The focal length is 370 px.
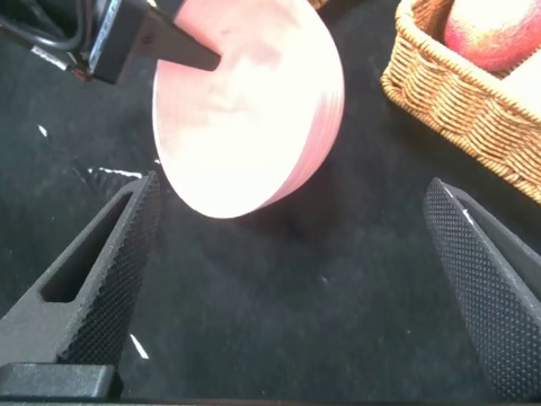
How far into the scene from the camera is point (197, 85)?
27.1 centimetres

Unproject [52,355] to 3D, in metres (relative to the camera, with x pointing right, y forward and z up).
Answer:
(-0.041, 0.067, -0.029)

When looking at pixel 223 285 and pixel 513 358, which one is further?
pixel 223 285

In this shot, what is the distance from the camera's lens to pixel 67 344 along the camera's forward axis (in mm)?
69

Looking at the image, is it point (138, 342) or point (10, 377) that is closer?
point (10, 377)

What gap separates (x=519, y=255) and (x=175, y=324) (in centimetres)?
22.0

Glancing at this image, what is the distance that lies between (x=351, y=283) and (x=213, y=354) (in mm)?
104

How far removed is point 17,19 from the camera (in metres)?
0.197

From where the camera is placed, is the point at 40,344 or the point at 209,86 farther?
the point at 209,86

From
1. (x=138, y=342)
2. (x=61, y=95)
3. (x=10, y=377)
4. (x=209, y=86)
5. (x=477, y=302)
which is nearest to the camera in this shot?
(x=10, y=377)

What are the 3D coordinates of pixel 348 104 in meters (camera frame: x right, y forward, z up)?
(0.064, 0.303, 0.081)

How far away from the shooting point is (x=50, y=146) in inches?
12.71

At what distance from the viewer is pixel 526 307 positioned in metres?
0.074

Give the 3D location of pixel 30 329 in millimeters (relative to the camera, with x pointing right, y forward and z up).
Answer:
(-48, 72, -25)

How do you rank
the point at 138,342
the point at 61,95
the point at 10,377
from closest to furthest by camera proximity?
the point at 10,377
the point at 138,342
the point at 61,95

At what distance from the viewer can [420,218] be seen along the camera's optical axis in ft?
0.855

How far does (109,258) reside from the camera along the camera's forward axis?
3.49 inches

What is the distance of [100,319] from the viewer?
8.2cm

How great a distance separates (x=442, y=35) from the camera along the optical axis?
295mm

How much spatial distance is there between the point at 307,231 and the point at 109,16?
18.0cm

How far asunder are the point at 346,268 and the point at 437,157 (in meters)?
0.111

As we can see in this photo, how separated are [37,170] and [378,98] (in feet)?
0.974

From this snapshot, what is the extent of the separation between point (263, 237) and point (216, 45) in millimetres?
141
